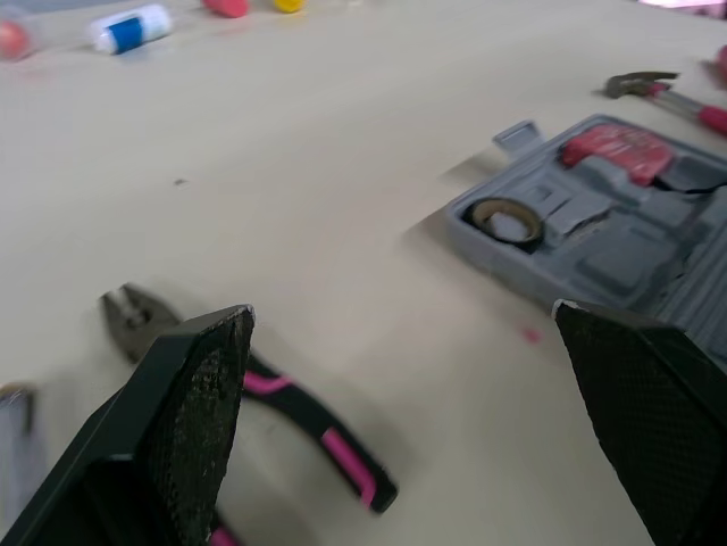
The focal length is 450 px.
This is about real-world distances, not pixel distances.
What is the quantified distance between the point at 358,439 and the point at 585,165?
23.4 cm

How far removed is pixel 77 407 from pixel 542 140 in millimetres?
300

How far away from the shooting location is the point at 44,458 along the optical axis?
15.3cm

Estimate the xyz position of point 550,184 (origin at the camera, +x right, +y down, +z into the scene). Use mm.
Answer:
(112, -58, 272)

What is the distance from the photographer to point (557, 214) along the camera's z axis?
0.246 m

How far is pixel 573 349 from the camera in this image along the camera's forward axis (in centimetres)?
9.7

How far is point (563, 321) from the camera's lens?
10.0 cm

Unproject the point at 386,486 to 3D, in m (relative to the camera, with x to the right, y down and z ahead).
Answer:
(0.007, 0.068, 0.146)

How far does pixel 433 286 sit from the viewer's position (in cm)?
22.3

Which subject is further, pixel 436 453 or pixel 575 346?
pixel 436 453

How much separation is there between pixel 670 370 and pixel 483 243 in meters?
0.164

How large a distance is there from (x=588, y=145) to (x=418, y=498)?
0.261 meters

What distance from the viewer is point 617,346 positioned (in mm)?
79

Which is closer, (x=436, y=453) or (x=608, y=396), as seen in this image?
(x=608, y=396)

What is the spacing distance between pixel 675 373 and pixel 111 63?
0.533 metres

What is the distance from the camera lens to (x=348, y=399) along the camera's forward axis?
177 mm

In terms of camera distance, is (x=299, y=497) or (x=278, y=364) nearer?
(x=299, y=497)

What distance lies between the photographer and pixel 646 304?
0.213 m

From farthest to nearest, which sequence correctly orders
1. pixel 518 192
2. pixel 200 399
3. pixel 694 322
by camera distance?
1. pixel 518 192
2. pixel 694 322
3. pixel 200 399

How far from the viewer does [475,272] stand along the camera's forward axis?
0.233m

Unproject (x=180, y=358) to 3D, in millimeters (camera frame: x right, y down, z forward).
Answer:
(-29, 12, 69)

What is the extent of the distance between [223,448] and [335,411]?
0.316 feet

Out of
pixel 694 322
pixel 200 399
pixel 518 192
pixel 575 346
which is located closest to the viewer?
pixel 200 399
